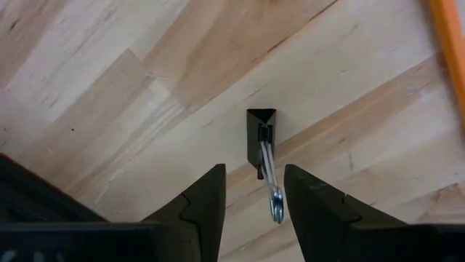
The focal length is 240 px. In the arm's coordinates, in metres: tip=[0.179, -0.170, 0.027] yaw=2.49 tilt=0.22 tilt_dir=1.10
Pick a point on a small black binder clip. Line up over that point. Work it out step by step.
Small black binder clip: at (261, 137)
Going straight down, the gripper lands at: (255, 169)
Gap right in the picture ≈ 0.000 m
Gap up in the picture ≈ 0.023 m
Picture right, in the arm's axes = (cos(yaw), sin(yaw)) = (cos(2.49), sin(2.49)) = (-0.795, 0.606)
Picture up, in the arm's axes = (-sin(yaw), cos(yaw)) = (-0.606, -0.795)
Move = gap right × picture right + gap up × picture up = 0.000 × (-0.795, 0.606) + 0.023 × (-0.606, -0.795) = (-0.014, -0.018) m
Target = tip + move = (0.179, -0.170) + (-0.014, -0.018) = (0.165, -0.188) m
Length of the move = √((-0.014)² + (-0.018)²) = 0.023 m
Lined up before the move (within 0.02 m)? 0.023 ≥ 0.02, so no
